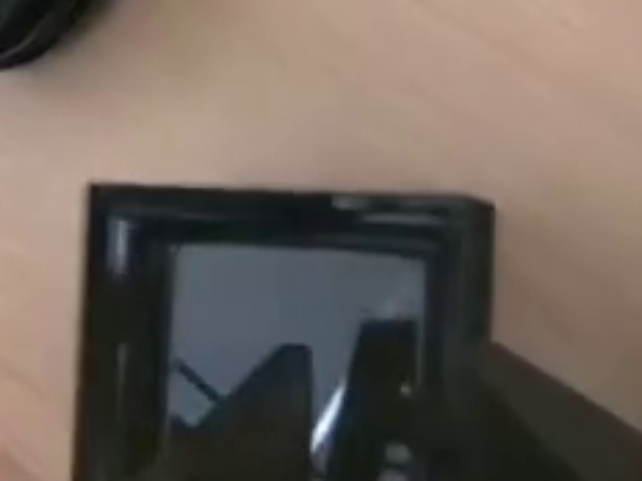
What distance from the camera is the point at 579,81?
15.3 cm

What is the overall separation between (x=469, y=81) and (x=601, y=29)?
0.024m

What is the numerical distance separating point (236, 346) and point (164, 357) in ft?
0.041

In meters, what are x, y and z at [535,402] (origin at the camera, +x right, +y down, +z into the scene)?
(0.021, 0.016, 0.087)

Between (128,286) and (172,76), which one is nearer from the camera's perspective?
(128,286)

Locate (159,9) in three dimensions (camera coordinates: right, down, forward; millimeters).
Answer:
(-33, -47, 183)

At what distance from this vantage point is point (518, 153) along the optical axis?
0.156m

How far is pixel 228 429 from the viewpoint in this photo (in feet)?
0.260

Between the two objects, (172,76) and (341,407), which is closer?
(341,407)

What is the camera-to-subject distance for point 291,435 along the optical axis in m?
0.081

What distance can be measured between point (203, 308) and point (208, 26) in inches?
2.59

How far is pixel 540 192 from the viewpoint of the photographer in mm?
155

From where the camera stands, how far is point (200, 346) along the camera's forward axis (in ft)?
0.460

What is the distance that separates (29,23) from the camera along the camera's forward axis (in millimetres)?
165

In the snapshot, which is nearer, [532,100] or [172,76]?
[532,100]

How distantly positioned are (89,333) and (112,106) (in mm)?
59

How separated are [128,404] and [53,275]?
5.8 centimetres

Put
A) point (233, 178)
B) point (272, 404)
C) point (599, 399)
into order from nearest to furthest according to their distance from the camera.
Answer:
point (272, 404) → point (599, 399) → point (233, 178)

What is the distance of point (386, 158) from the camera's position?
0.541ft

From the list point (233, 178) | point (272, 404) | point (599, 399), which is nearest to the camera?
point (272, 404)

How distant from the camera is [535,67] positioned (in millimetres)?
155

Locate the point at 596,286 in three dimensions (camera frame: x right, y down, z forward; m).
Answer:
(0.046, 0.008, 0.151)

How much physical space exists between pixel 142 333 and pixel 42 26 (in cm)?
6.8
